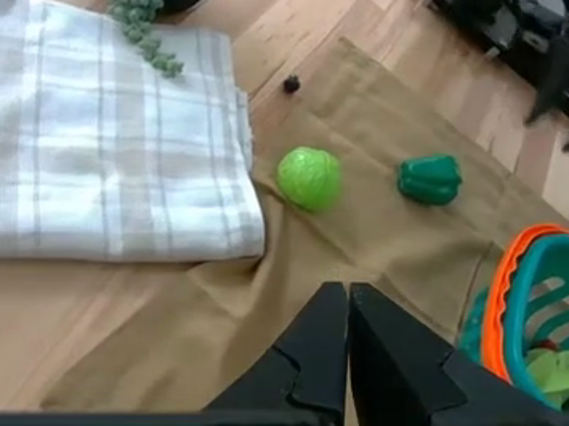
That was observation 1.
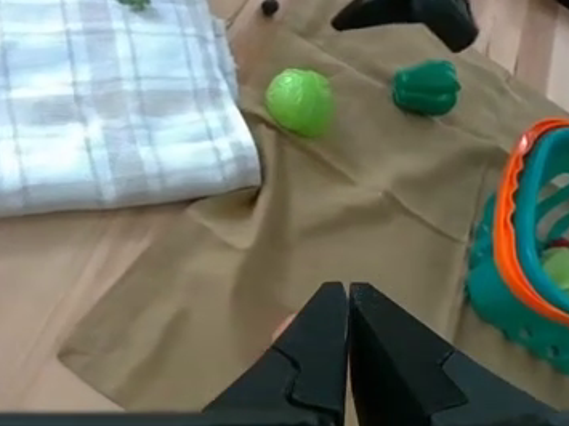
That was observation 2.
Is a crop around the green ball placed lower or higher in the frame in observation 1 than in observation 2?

lower

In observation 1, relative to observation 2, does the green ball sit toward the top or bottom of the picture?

bottom

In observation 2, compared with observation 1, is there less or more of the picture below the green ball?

more

